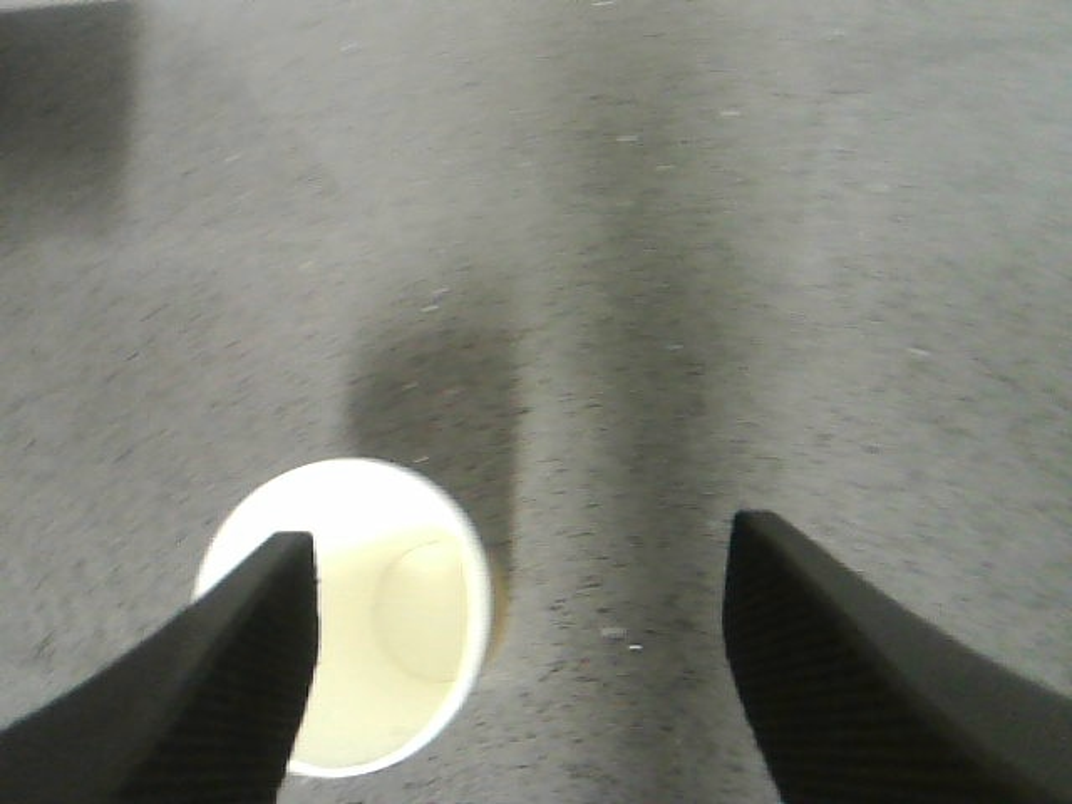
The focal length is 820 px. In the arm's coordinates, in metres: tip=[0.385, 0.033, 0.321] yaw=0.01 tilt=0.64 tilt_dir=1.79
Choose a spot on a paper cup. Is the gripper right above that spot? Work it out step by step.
Paper cup: at (404, 593)
Going straight down, the gripper lands at: (591, 575)
Gap right in the picture ≈ -0.084 m
Gap up in the picture ≈ -0.007 m
Picture right, in the arm's axes = (cos(yaw), sin(yaw)) = (cos(0.01), sin(0.01)) = (1.000, 0.010)
Picture up, in the arm's axes = (-sin(yaw), cos(yaw)) = (-0.010, 1.000)
Move = gap right × picture right + gap up × picture up = -0.084 × (1.000, 0.010) + (-0.007) × (-0.010, 1.000) = (-0.084, -0.008) m
Goal = tip + move = (0.385, 0.033) + (-0.084, -0.008) = (0.301, 0.025) m
Distance to move = √((-0.084)² + (-0.008)²) = 0.084 m
Lined up (within 0.02 m)? 0.084 ≥ 0.02, so no
